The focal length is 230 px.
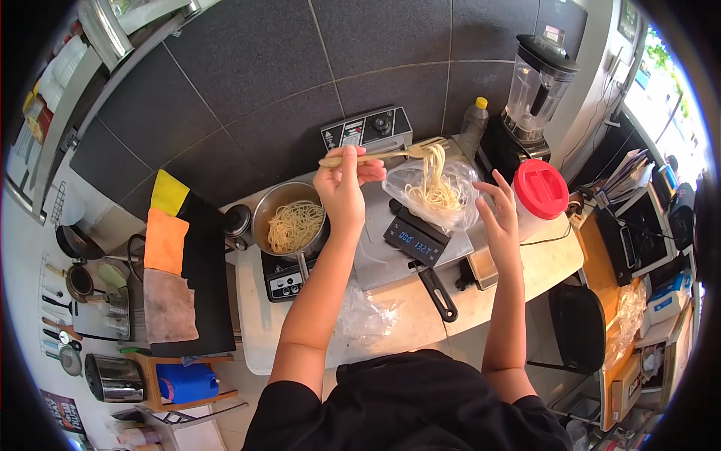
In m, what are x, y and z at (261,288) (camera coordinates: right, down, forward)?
(-0.308, 0.183, 0.674)

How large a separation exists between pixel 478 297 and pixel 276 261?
58.7cm

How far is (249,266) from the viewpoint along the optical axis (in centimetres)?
70.5

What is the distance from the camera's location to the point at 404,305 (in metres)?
0.601

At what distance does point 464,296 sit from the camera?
579 mm

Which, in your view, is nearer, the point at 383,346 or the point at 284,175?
the point at 383,346

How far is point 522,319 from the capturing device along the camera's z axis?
0.261 metres

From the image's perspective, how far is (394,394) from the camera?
0.727 feet

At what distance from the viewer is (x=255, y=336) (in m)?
0.605

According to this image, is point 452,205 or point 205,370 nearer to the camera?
point 452,205

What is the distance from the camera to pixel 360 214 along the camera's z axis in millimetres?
279

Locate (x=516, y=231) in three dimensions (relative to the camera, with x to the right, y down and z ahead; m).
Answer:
(0.211, 0.002, 0.256)

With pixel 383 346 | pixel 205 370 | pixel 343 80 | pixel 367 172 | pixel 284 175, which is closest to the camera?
pixel 367 172

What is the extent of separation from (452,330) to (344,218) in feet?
1.553

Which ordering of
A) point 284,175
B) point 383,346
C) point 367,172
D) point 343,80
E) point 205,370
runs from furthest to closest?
point 205,370 > point 284,175 > point 383,346 > point 343,80 > point 367,172

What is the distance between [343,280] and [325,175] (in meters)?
0.142

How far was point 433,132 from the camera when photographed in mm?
691

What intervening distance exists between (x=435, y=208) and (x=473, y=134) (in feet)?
1.188

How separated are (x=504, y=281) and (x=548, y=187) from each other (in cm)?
37.1

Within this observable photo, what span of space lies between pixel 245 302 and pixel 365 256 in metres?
0.439

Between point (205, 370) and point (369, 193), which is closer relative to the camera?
point (369, 193)

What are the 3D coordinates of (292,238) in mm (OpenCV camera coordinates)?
(-187, 23, 639)

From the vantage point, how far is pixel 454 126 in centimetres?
66.9
